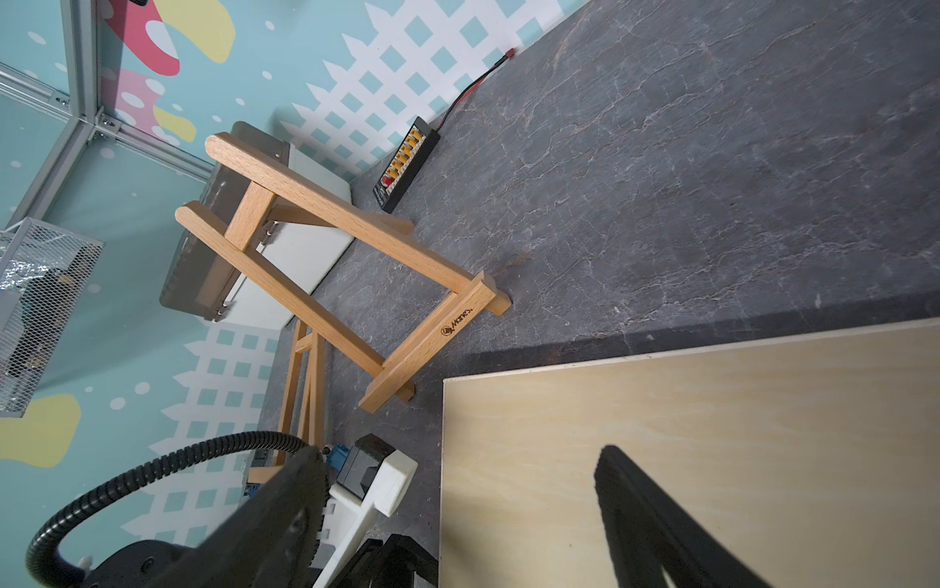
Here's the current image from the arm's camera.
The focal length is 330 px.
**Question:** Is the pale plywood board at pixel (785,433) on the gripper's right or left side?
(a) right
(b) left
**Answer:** (a)

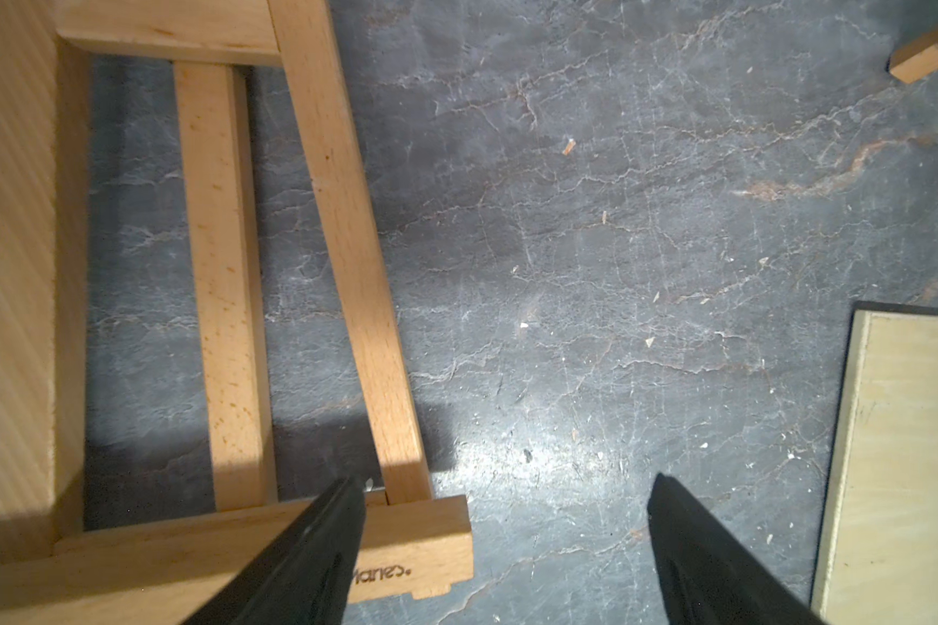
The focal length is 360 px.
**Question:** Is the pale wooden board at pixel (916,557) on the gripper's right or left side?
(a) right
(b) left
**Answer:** (a)

